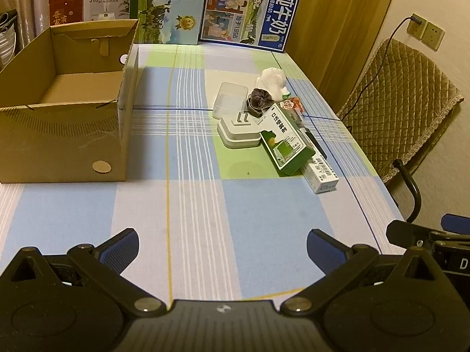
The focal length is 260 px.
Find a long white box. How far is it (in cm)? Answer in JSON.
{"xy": [321, 174], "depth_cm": 37.5}
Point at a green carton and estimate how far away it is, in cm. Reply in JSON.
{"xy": [285, 143], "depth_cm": 38.9}
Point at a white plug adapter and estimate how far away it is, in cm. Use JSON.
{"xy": [239, 129], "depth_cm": 41.5}
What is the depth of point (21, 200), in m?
0.273
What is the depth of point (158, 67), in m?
0.578
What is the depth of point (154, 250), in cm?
27.6
